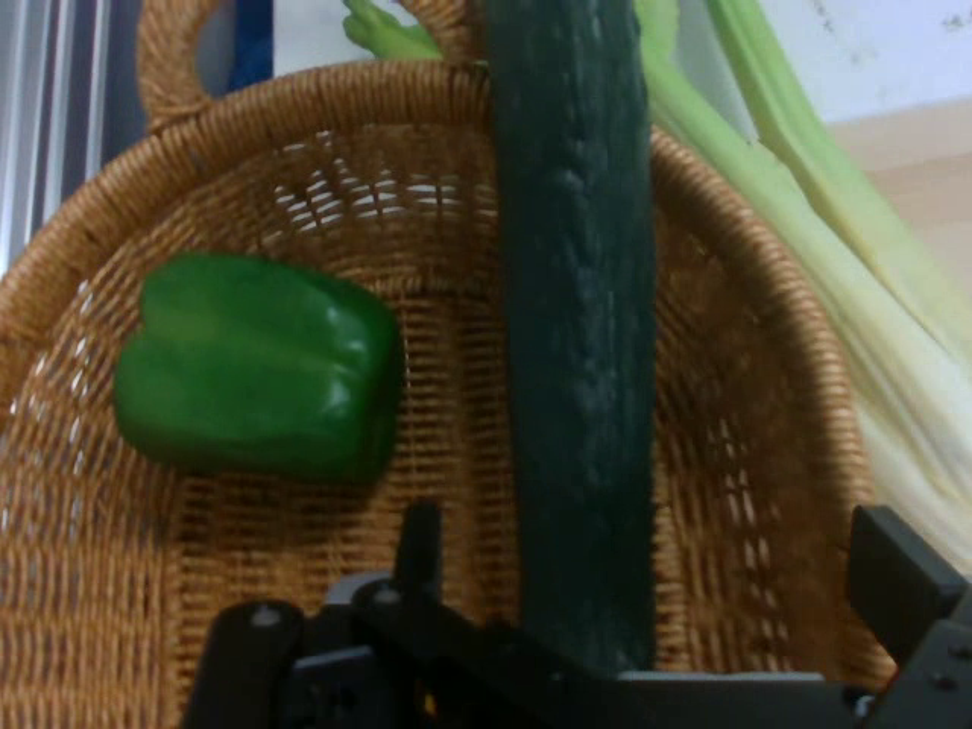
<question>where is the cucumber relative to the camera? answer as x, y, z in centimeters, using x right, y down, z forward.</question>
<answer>2.3, -1.5, 23.1</answer>
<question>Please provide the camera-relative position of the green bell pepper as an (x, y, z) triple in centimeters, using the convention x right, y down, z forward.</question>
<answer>-6.5, 0.1, 26.6</answer>
